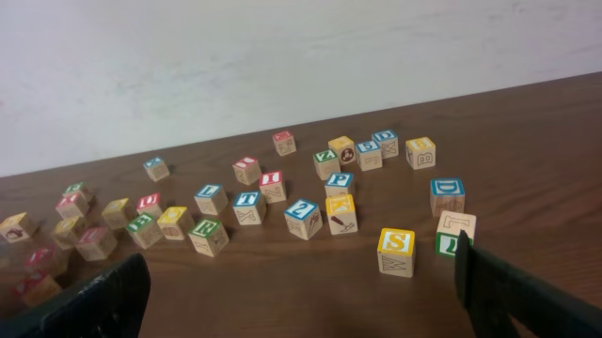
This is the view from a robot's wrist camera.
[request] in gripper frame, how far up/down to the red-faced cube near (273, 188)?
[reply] down by 121 millimeters
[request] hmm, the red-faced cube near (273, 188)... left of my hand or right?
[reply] left
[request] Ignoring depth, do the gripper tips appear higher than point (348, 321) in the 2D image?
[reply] yes
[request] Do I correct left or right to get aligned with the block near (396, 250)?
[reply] right
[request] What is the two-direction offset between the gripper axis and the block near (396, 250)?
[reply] right by 86 millimeters; down by 107 millimeters
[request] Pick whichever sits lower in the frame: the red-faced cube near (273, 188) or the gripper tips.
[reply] the gripper tips
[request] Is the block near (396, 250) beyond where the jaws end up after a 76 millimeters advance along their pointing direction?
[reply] yes
